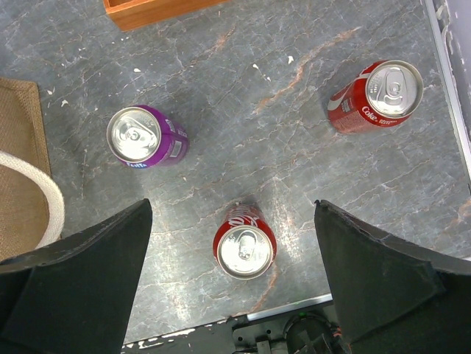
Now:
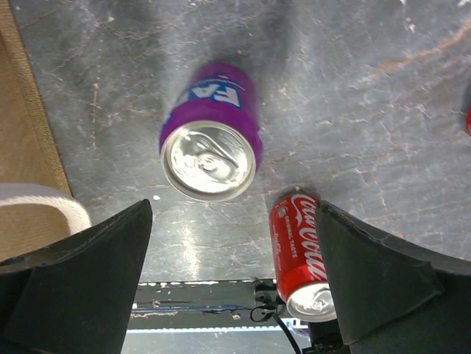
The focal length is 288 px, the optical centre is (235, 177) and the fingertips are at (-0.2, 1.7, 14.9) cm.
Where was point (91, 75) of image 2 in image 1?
[83, 144]
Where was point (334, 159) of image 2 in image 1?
[256, 172]
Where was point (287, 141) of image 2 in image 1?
[217, 165]
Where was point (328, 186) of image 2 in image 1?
[261, 197]
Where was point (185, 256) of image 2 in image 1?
[158, 298]
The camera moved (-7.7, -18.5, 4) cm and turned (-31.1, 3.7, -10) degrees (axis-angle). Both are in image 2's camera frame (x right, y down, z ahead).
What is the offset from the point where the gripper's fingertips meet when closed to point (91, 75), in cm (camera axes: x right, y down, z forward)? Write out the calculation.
Same point in image 1: (83, 144)
Lens distortion: small
Corrected for the turn = (83, 144) rotated by (31.1, -3.7, 10) degrees = (35, -93)
Parallax in y = -93 − 75 = -168 px
Pixels from centre = -93 − 177 = -270 px
Depth = (focal length × move down − pixels from centre × move ahead) / parallax = (288 × (-18.5) − (-270) × 4) / (-168) = (-5328 − (-1080)) / (-168) = -4248 / (-168) = 25.3 cm
Right of the camera ≈ -12.8 cm
Down from the camera ≈ -9.1 cm
From the fingertips = (right, down, depth) − fingertips = (-12.8, -9.1, 25.3) − (-0.2, 1.7, 14.9) = (-12.6, -10.8, 10.4) cm
Would closing now pinch that exact spot? no
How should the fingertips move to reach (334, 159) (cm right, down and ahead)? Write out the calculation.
Same point in image 1: (256, 172)
Lens distortion: small
Corrected for the turn = (256, 172) rotated by (31.1, -3.7, 10) degrees = (255, 1)
Parallax in y = 1 − 159 = -158 px
Pixels from centre = 1 − 177 = -176 px
Depth = (focal length × move down − pixels from centre × move ahead) / parallax = (288 × (-18.5) − (-176) × 4) / (-158) = (-5328 − (-704)) / (-158) = -4624 / (-158) = 29.3 cm
Right of the camera = (x − centre x) × depth / focal length = (334 − 235) × 29.3 / 288 = 10.1 cm
Down from the camera = (y − centre y) × depth / focal length = (159 − 177) × 29.3 / 288 = -1.8 cm
From the fingertips = (right, down, depth) − fingertips = (10.1, -1.8, 29.3) − (-0.2, 1.7, 14.9) = (10.3, -3.5, 14.4) cm
Would closing now pinch that exact spot? no
